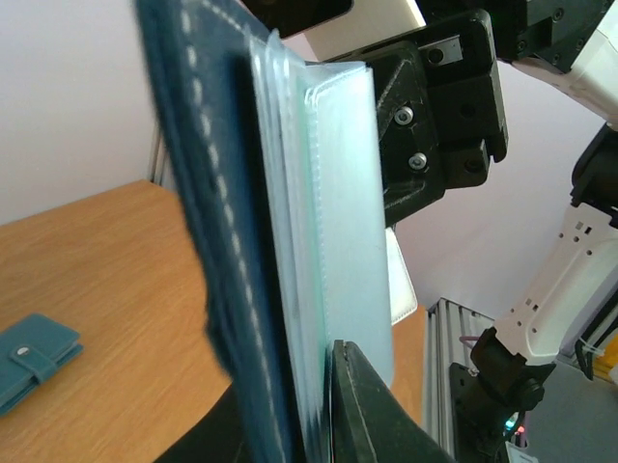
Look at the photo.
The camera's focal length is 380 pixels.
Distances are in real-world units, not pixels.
The segment joining the spot at x=68, y=100 and the spot at x=33, y=145 has a length of 3.6 inches.
Going straight from the spot at x=522, y=156 to the spot at x=520, y=419 covers 17.4 inches.
Looking at the spot at x=86, y=195 and the spot at x=33, y=145, the one further back is the spot at x=86, y=195.
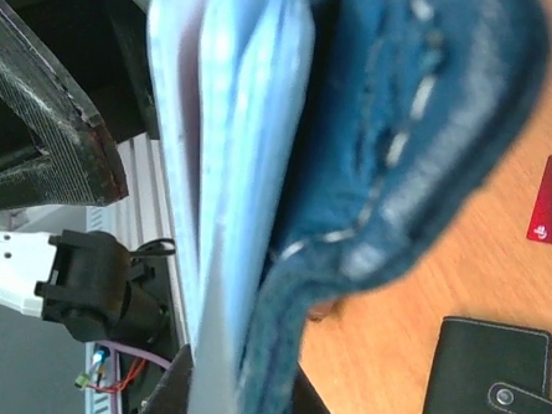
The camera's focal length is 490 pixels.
The segment joining the spot at x=485, y=355 and the spot at x=138, y=374 has a length of 12.5 inches.
Going straight from the spot at x=96, y=272 to the spot at x=103, y=25 covers 12.5 inches.
Looking at the spot at x=485, y=355 and the spot at x=24, y=72, the one further back is the spot at x=485, y=355.
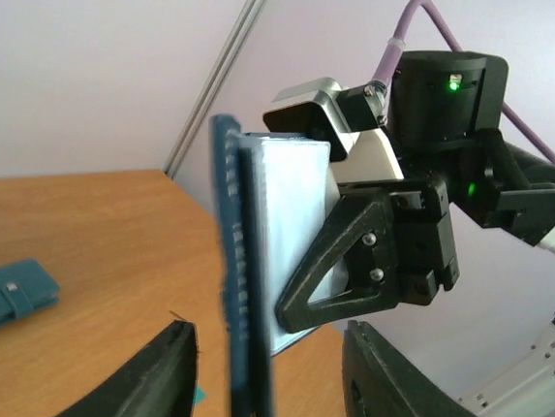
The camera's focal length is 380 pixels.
The segment joining the spot at x=19, y=339 and the spot at x=17, y=350 has a length of 0.6 inches.
Going straight from the spot at x=11, y=389 to the spot at x=530, y=86 covers 33.9 inches.
Looking at the spot at x=151, y=76 and the spot at x=17, y=350, the one further back is the spot at x=151, y=76.
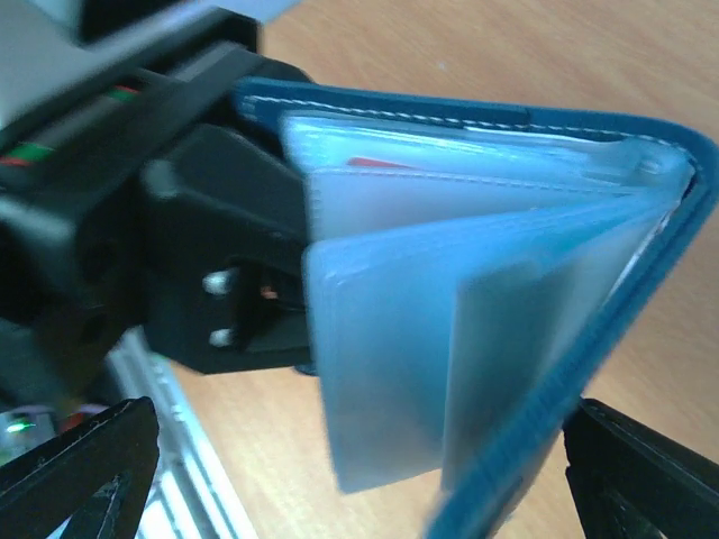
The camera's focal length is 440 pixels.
The segment joining the spot at x=631, y=466 and the spot at x=572, y=93 has a length of 16.8 inches.
Going straight from the spot at x=69, y=139 to the spot at x=299, y=412 covers 13.0 inches.
Looking at the spot at x=70, y=110 and the spot at x=299, y=412, the one further back is the spot at x=299, y=412.
